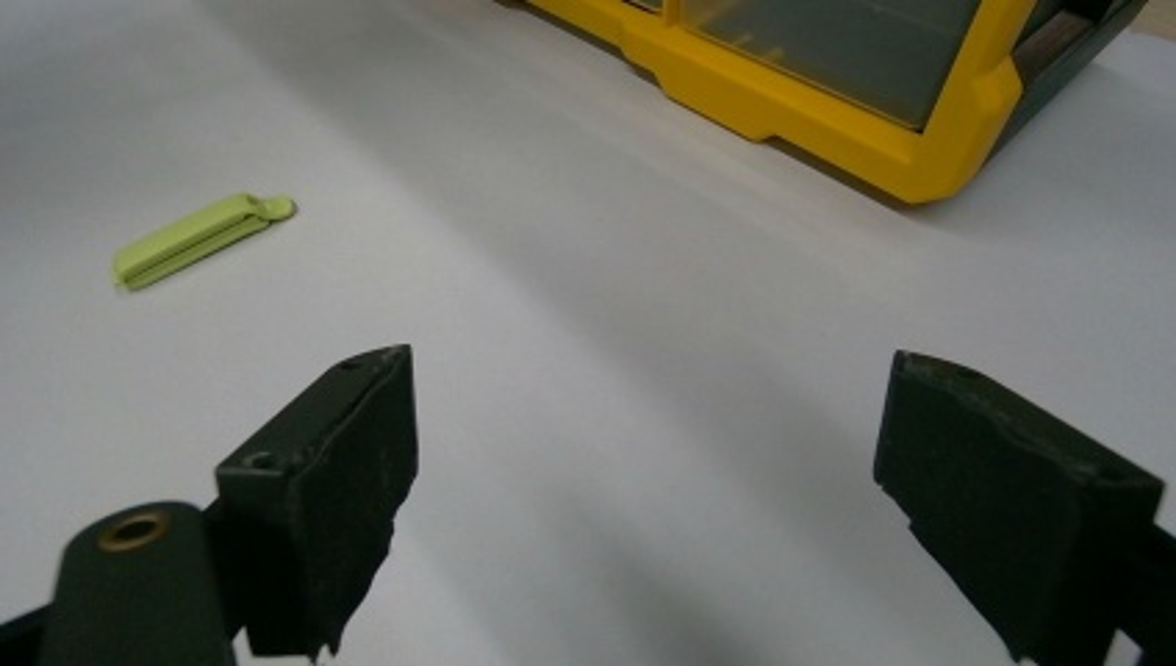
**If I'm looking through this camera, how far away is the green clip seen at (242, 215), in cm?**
22.9 cm or so.

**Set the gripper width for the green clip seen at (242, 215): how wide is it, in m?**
Something like 0.016 m.

